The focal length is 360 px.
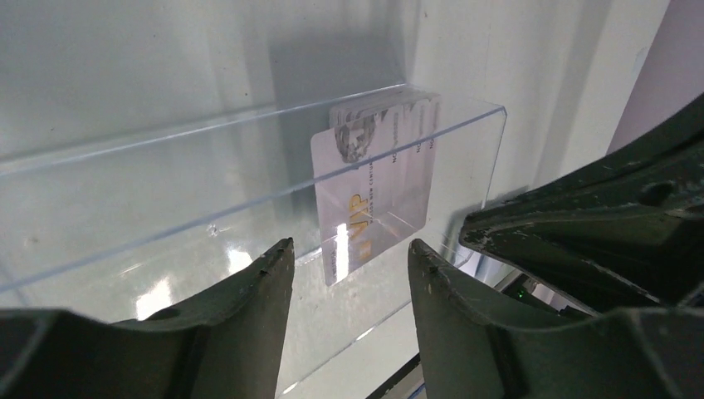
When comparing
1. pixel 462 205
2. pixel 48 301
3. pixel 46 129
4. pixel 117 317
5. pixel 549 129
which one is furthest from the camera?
pixel 549 129

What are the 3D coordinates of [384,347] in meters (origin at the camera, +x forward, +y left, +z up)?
(0.338, -0.029, -0.140)

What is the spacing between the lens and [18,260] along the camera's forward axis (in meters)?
0.119

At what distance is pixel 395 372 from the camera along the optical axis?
1.259 feet

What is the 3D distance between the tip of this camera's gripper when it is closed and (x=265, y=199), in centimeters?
5.1

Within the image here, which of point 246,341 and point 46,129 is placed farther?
point 46,129

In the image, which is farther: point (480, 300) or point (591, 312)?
point (591, 312)

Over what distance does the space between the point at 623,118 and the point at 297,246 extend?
0.656 metres

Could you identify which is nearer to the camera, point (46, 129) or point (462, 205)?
point (46, 129)

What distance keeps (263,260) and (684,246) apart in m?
0.143

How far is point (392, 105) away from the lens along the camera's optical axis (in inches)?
6.59

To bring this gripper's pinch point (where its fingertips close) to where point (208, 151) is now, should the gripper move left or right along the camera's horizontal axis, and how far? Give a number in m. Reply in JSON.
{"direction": "left", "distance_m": 0.058}

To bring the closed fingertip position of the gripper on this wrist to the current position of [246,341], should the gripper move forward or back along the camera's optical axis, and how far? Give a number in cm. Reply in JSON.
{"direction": "back", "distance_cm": 6.7}

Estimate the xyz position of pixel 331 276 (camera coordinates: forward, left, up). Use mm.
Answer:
(191, 12, -41)

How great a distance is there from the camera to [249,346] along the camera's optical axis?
0.275ft

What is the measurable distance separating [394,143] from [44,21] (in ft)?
0.440

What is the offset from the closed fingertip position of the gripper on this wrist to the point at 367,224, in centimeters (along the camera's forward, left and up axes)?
(4.1, -0.8, 0.6)

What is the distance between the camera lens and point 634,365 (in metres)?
0.034

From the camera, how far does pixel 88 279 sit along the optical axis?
0.445 ft

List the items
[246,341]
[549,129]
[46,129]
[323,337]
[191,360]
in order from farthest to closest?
[549,129] > [323,337] > [46,129] > [246,341] > [191,360]

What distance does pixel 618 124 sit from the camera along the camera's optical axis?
0.612 m

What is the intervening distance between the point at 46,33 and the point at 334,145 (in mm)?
97

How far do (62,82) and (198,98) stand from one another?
4.0 cm

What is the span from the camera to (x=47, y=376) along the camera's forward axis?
0.034 metres

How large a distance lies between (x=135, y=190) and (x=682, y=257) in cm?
19.7

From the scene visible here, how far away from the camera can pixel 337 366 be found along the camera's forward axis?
0.961 feet

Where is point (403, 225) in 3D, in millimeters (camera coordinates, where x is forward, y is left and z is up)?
(215, -29, -15)
